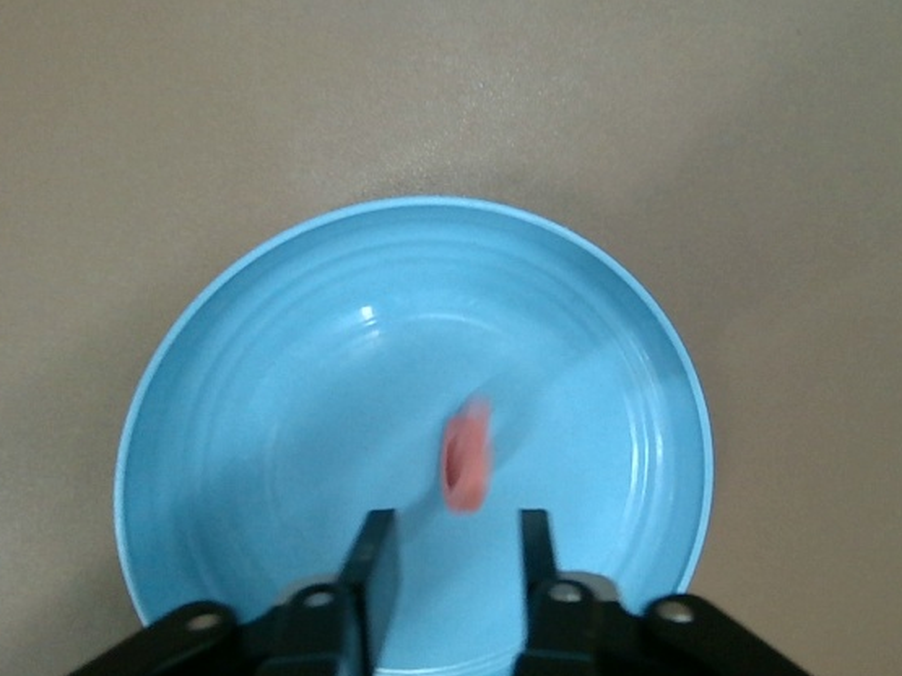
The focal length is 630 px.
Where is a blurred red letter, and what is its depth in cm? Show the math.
Pixel: (465, 460)
Edges: (466, 402), (466, 512)
Apparent span = 512 − 402 = 110 px
Physical span ≈ 4.1 cm
Distance from the camera = focal length × physical span ÷ apparent span = 630 × 4.1 ÷ 110 = 23.5 cm
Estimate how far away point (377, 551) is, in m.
0.136
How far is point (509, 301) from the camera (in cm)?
22.4
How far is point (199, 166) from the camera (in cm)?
21.2
